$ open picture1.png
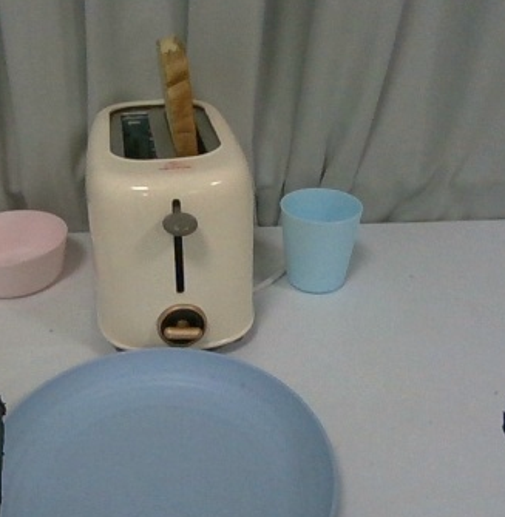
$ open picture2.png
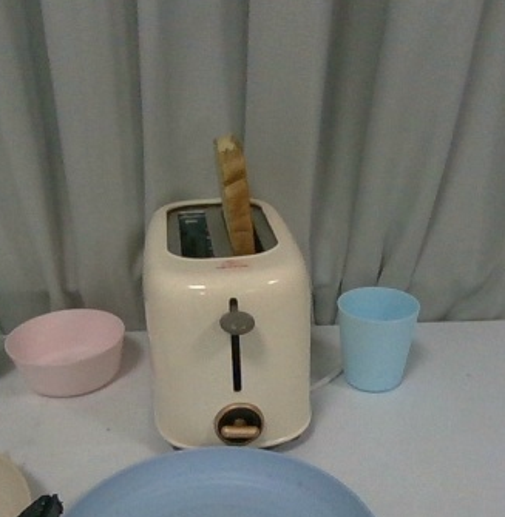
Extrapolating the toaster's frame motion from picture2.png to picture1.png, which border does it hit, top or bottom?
top

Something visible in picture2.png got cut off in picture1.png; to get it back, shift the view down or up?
up

